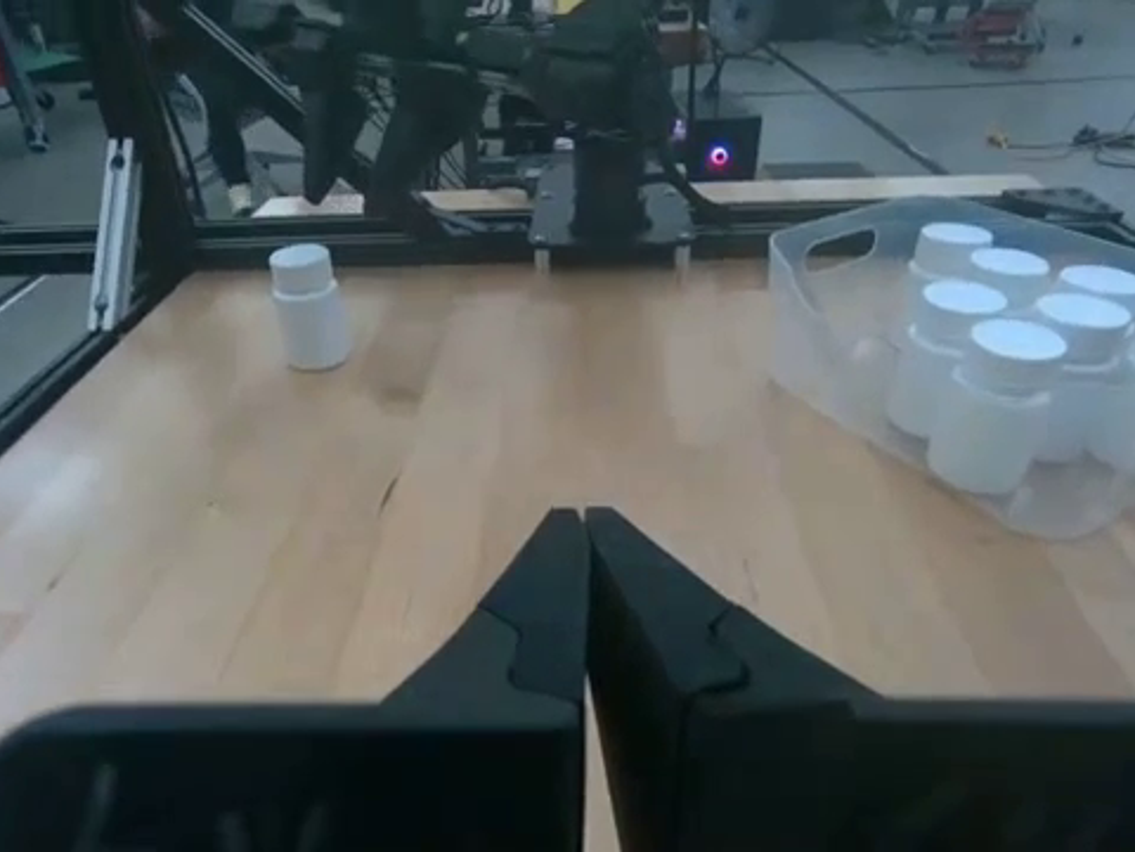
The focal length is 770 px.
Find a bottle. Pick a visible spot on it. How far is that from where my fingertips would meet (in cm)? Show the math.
Where the fingertips would meet: pixel (588, 555), depth ~ 10.9 cm
Bottle: pixel (996, 405), depth ~ 33.1 cm
Forward = object depth - fingertip depth = 33.1 - 10.9 = 22.2 cm
Right of the fingertips ~ 19.8 cm
Down from the fingertips ~ -2.6 cm
Total distance = sqrt(forward**2 + right**2 + down**2) = sqrt(22.2**2 + 19.8**2 + (-2.6)**2) = 29.9 cm
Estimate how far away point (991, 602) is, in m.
0.30
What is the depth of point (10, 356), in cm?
213.3
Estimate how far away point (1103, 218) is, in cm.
57.2
